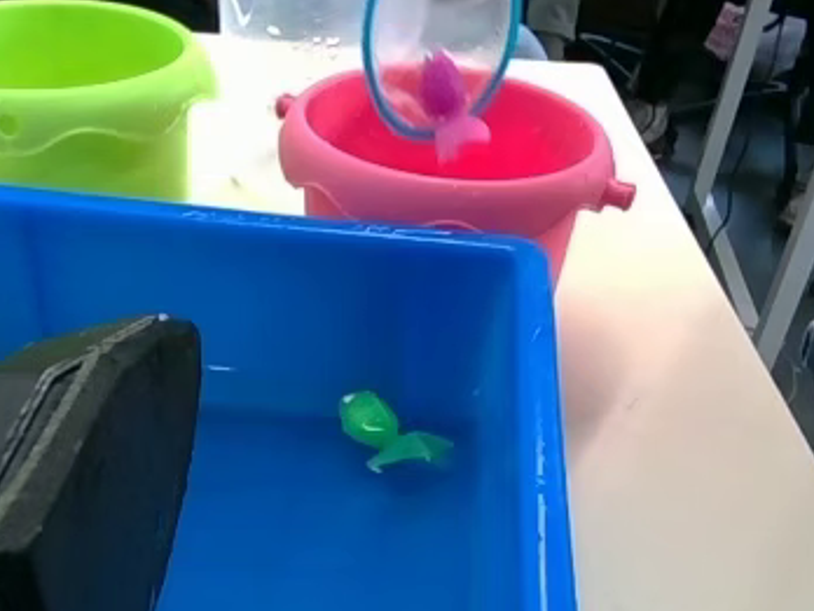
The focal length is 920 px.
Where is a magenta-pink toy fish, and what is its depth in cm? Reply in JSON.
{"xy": [445, 92], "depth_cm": 31.2}
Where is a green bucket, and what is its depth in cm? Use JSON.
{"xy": [61, 118], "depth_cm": 29.5}
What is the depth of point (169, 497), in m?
0.09
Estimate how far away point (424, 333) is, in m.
0.28
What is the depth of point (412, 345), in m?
0.28
